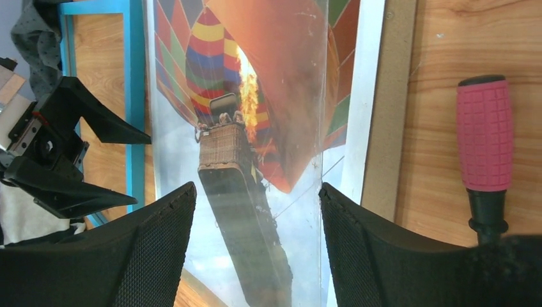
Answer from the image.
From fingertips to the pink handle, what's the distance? The pink handle is 4.5 inches away.
